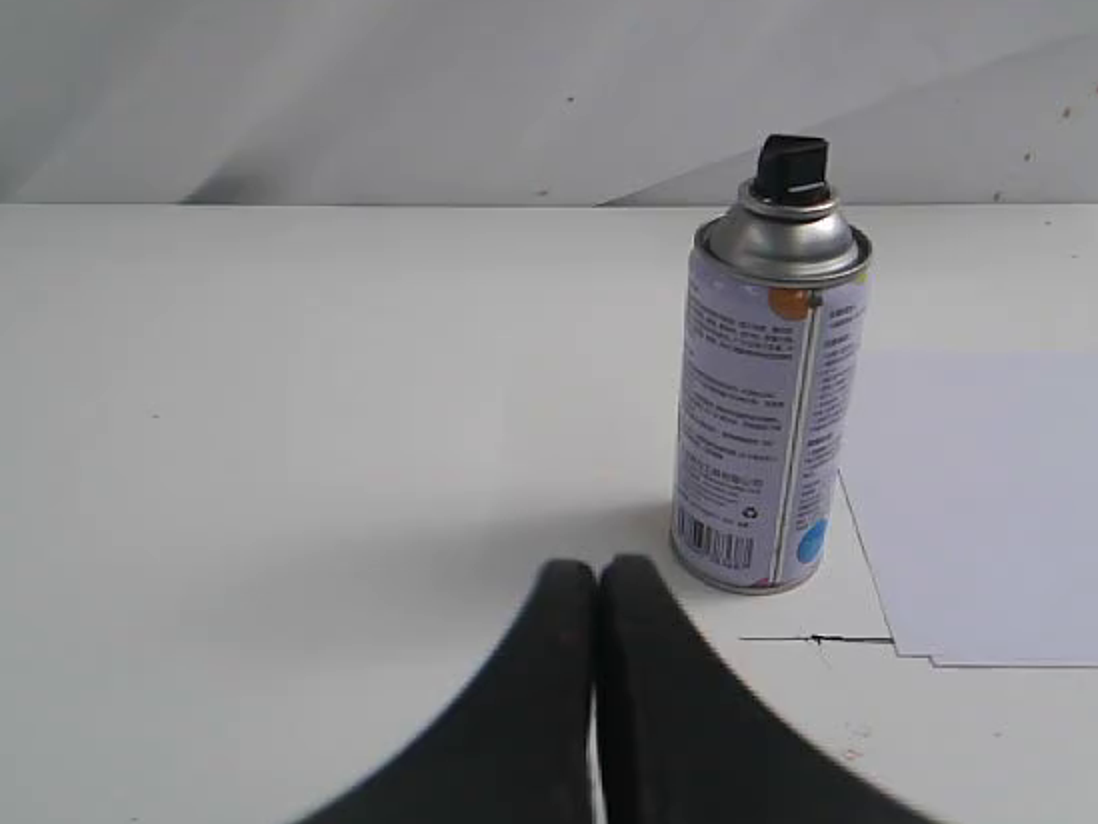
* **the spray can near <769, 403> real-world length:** 16.5 centimetres
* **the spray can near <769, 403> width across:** 5.7 centimetres
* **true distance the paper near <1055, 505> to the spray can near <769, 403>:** 17.2 centimetres
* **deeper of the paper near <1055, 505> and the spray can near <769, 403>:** the paper
